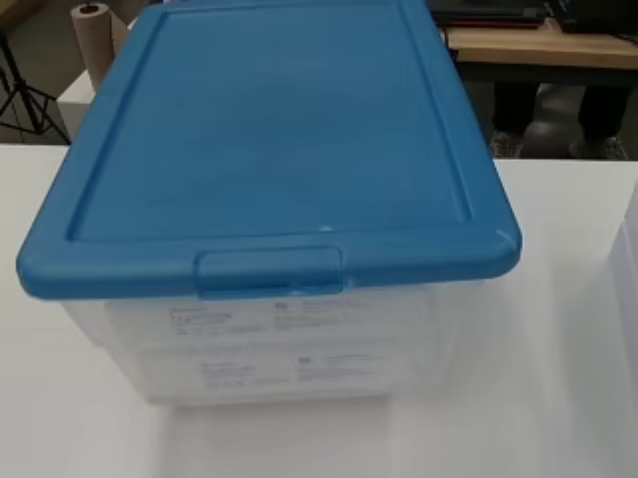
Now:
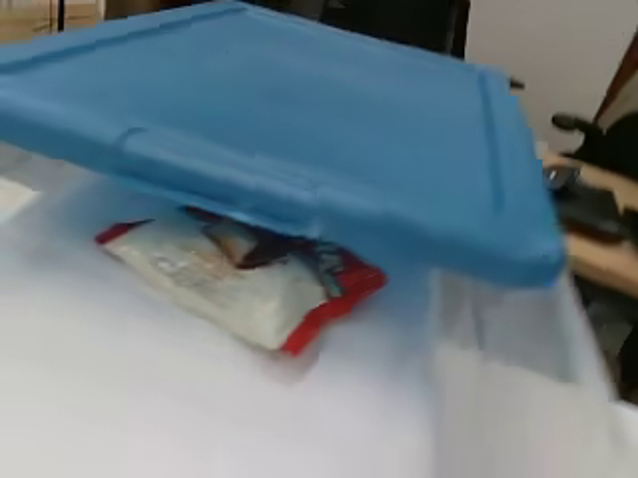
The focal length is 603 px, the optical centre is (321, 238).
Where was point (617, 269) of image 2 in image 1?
[543, 48]
